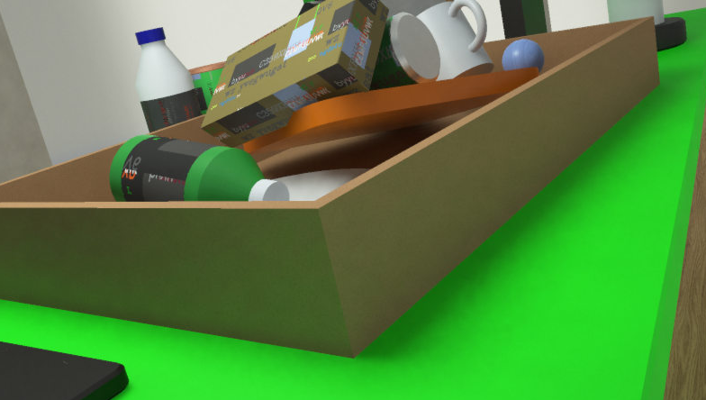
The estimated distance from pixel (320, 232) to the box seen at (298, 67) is 0.272 m.
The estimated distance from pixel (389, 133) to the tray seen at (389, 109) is 0.275 m.
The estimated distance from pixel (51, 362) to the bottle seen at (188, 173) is 0.181 m.
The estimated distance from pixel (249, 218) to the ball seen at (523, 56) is 0.406 m.
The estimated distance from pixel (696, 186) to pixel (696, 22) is 1.303 m.
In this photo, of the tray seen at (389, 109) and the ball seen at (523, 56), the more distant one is the ball.
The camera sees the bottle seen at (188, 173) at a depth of 0.509 m.
